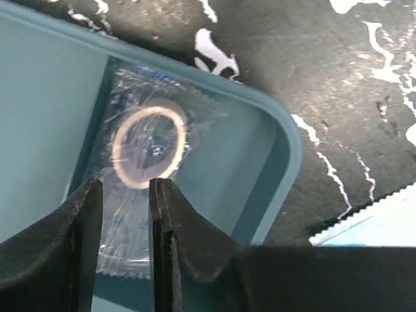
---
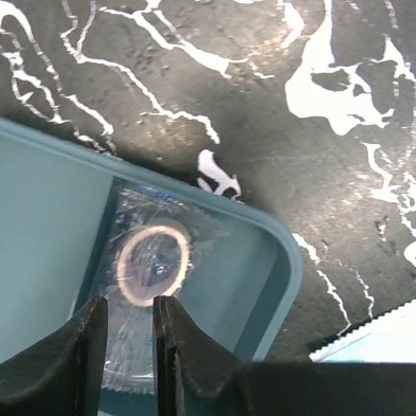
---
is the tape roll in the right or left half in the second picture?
left
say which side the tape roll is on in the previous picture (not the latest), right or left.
left
